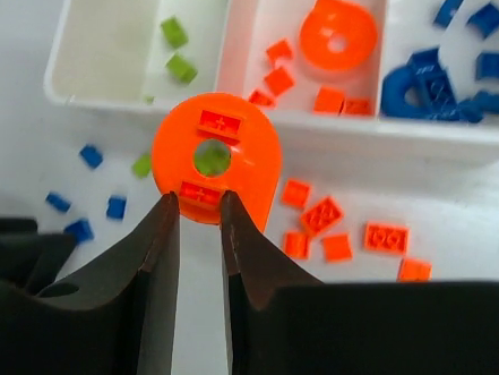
> If the round orange lego near column 226, row 118 were moved to exactly where the blue lego near column 490, row 17 is, would it look bigger in the photo?
no
> Tallying items from right to left across the image, does the small lime green lego near column 173, row 31 get tallied before the blue lego near column 490, row 17?
no
> Reading the photo as a north-up map, which of the round orange lego near column 226, row 118 or the blue lego near column 490, row 17 would you reach first when walking in from its southern edge?
the round orange lego
> Switching this landscape shot to portrait by rotating it 90 degrees to the left, is the round orange lego near column 226, row 118 below or above the blue lego near column 490, row 17?
below
> Poking the small orange lego near column 297, row 192 so it drifts toward the small lime green lego near column 173, row 31: right or left side, as the camera sees it?
right
> In a depth map coloured red for near and blue for far, would the round orange lego near column 226, row 118 be redder than the small orange lego near column 297, row 192?
yes
